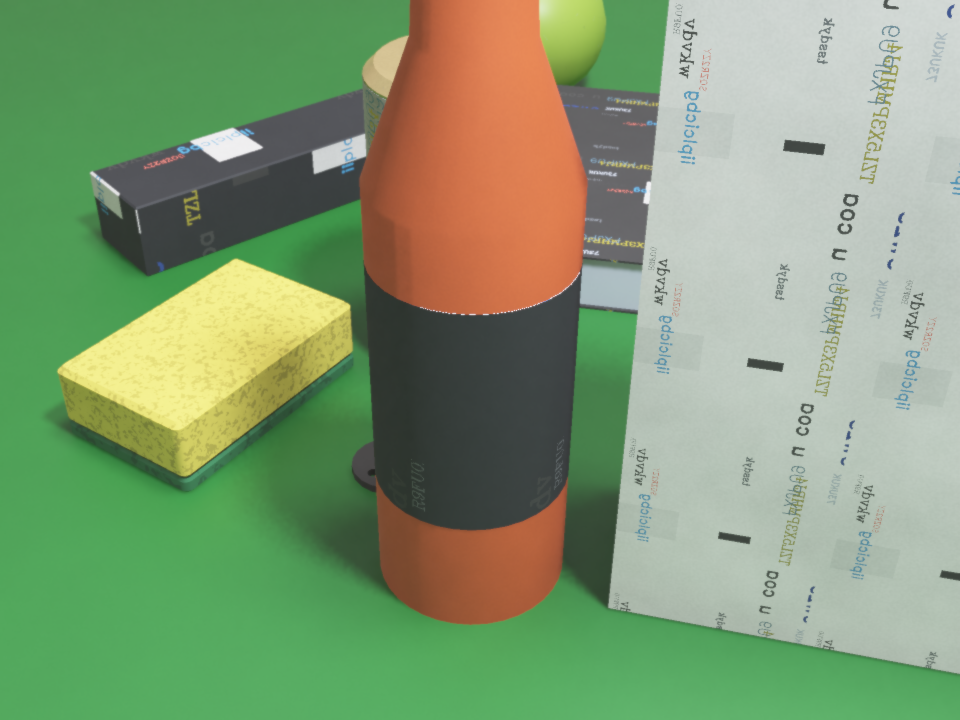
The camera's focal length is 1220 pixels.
What's the distance from my viewpoint to the point at <957, 567>?

33.9 cm

What's the length of the vector from the sponge located at <207, 372> to the box located at <233, 184>?

14.3 cm

The point at <860, 263> to the point at <416, 543>, how far?

15.2 cm

